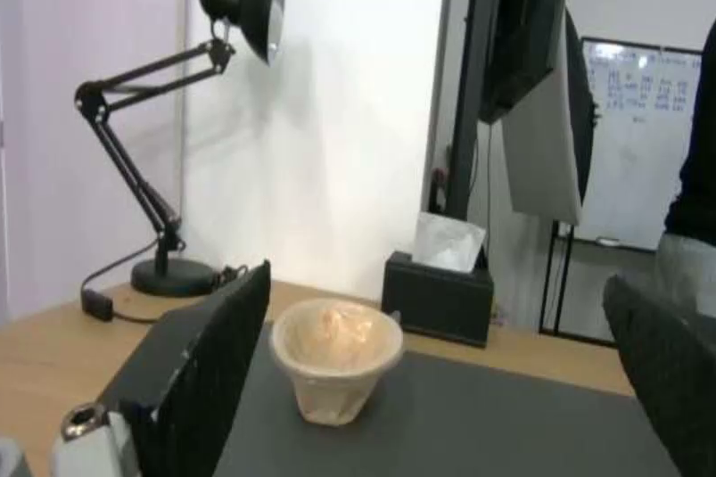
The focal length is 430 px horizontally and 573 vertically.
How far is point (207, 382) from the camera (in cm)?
9.3
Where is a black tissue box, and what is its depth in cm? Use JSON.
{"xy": [438, 299], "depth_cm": 77.3}
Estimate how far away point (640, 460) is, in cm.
50.7
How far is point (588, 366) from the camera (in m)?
0.780
